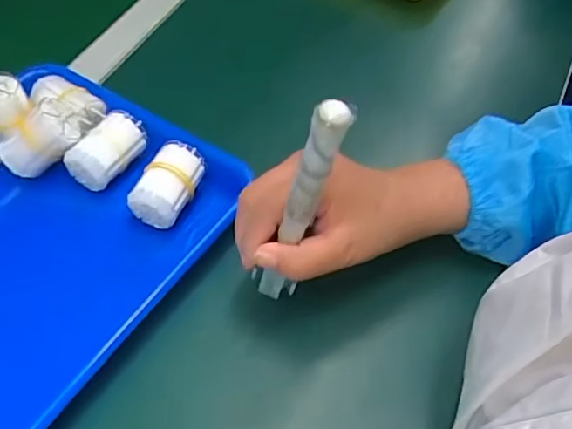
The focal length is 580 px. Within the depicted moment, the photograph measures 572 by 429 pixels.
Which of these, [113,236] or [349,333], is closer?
[349,333]

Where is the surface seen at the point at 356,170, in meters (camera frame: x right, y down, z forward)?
(0.046, -0.029, 0.379)

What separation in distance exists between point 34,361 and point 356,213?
12.21 inches

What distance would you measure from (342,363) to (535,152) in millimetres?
207

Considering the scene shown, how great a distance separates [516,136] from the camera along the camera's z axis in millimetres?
416

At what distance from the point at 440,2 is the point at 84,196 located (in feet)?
1.442

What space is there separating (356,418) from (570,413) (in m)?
0.222

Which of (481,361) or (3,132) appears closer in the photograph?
(481,361)

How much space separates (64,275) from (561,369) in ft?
1.298

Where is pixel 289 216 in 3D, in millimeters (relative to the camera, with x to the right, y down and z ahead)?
(2, 1, 336)

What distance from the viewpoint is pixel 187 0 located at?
0.644 meters

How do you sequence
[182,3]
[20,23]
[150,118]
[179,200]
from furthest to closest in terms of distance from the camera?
[20,23], [182,3], [150,118], [179,200]

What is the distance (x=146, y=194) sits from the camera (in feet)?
1.411

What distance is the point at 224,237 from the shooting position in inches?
17.17

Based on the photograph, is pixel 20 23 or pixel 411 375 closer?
pixel 411 375

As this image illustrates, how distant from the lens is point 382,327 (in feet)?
1.459

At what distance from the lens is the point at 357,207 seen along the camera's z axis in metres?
0.358

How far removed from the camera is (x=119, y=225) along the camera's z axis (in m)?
0.501

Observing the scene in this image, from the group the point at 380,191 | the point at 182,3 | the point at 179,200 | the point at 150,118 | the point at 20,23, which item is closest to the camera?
the point at 380,191

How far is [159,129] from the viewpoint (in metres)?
0.493

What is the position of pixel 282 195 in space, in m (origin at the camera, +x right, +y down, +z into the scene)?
(-0.002, -0.011, 0.352)

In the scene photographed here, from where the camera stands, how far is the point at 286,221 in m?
0.339

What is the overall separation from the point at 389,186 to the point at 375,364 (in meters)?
0.146
